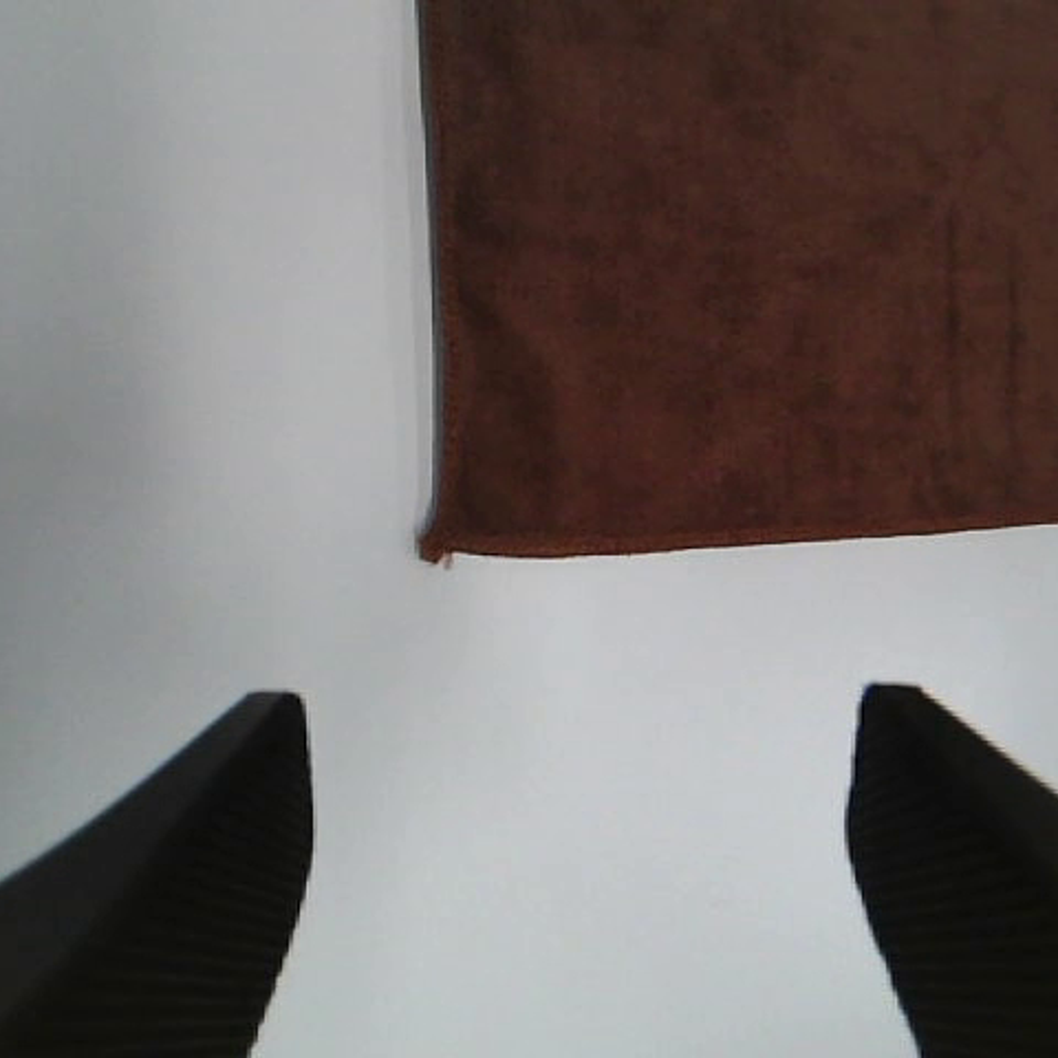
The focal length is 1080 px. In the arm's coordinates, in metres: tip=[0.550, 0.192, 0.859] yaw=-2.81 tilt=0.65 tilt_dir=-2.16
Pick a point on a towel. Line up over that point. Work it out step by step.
Towel: at (803, 265)
Spot straight below the gripper: (248, 633)
Gap right in the picture ≈ 0.161 m
Gap up in the picture ≈ 0.099 m
Picture right, in the arm's axes = (cos(yaw), sin(yaw)) = (cos(-2.81), sin(-2.81)) = (-0.946, -0.326)
Picture up, in the arm's axes = (-sin(yaw), cos(yaw)) = (0.326, -0.946)
Move = gap right × picture right + gap up × picture up = 0.161 × (-0.946, -0.326) + 0.099 × (0.326, -0.946) = (-0.120, -0.146) m
New position = tip + move = (0.550, 0.192) + (-0.120, -0.146) = (0.430, 0.046) m
Length of the move = √((-0.120)² + (-0.146)²) = 0.189 m
Lined up to begin with (within 0.02 m)? 0.189 ≥ 0.02, so no
